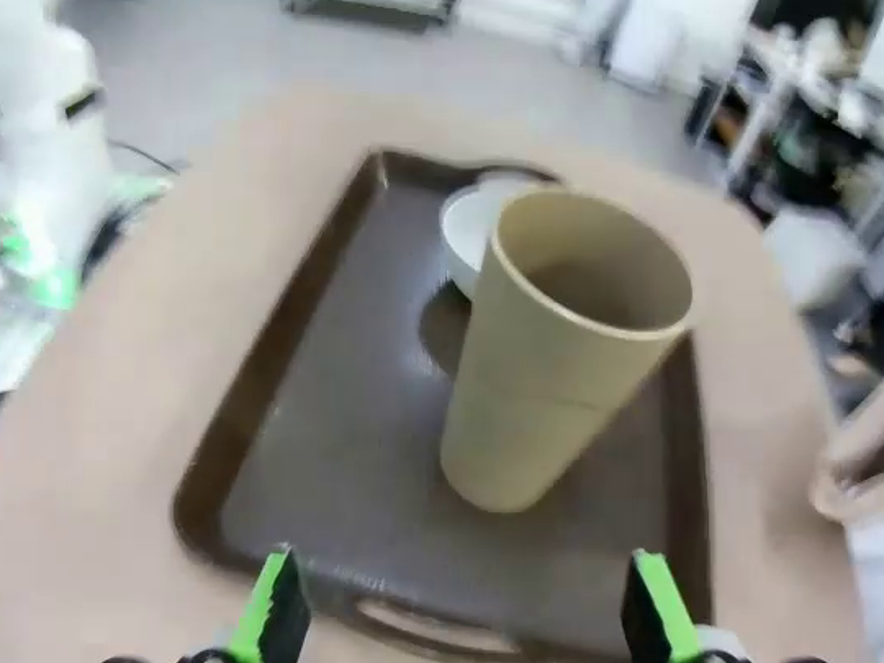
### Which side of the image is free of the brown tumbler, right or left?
Left

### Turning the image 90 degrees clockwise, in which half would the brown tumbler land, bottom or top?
Bottom

